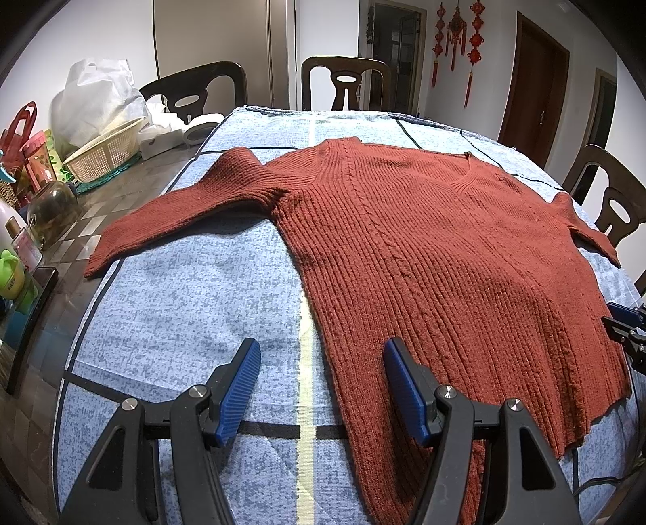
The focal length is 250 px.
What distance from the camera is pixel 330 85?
3.012 ft

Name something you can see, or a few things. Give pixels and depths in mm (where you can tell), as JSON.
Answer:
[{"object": "blue patterned cloth", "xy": [194, 291], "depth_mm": 144}, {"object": "white basket", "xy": [107, 149]}, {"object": "plastic bag", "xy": [96, 96]}, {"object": "rust-red ribbed sweater", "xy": [444, 250], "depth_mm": 150}]

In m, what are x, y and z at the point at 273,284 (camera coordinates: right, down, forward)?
(-0.028, 0.004, 0.149)

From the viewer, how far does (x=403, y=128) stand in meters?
0.387

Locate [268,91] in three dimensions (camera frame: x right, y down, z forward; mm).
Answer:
(-222, -801, 840)

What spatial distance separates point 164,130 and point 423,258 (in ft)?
1.643

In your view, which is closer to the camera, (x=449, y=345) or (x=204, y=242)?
(x=449, y=345)

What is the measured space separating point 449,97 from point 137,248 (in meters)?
3.262

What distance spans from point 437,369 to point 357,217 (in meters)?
0.122

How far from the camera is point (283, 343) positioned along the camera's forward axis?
4.89 inches

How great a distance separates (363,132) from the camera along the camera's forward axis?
0.360 m

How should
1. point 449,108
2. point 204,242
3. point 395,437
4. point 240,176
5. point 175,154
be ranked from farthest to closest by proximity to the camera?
point 449,108, point 175,154, point 240,176, point 204,242, point 395,437

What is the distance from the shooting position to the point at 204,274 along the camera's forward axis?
15.4 centimetres

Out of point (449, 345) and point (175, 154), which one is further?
point (175, 154)

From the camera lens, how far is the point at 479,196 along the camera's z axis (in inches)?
9.09

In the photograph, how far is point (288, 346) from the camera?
123mm

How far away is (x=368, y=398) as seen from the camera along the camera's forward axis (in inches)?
3.97

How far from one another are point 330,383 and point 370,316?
1.60 inches
